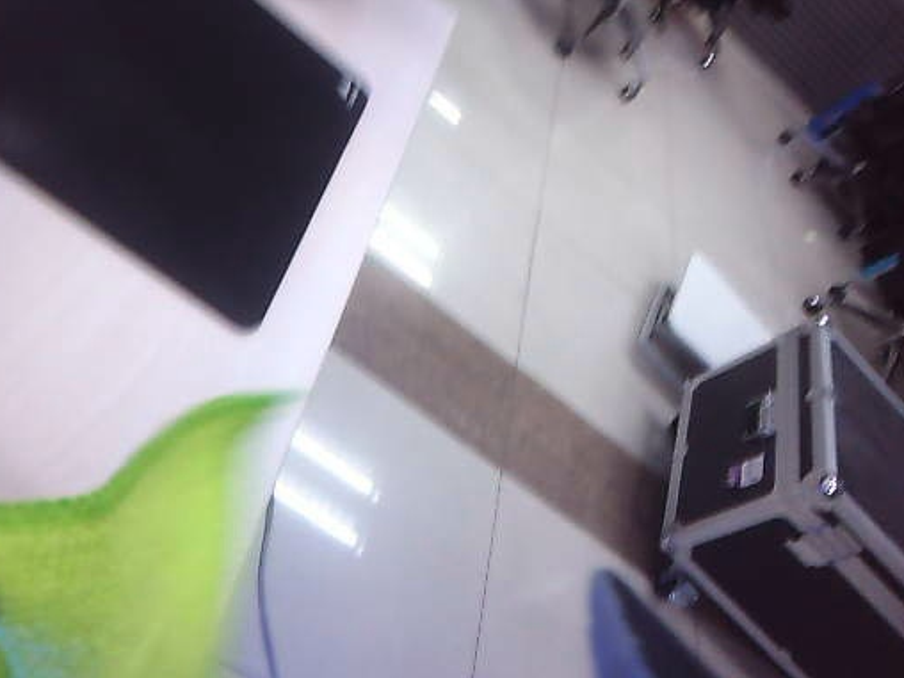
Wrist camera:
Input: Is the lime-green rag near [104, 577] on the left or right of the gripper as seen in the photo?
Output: Left.
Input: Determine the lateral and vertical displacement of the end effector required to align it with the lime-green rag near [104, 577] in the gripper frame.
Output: Left by 0.108 meters, down by 0.223 meters.
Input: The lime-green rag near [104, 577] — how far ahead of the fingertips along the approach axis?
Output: ~0.183 meters.
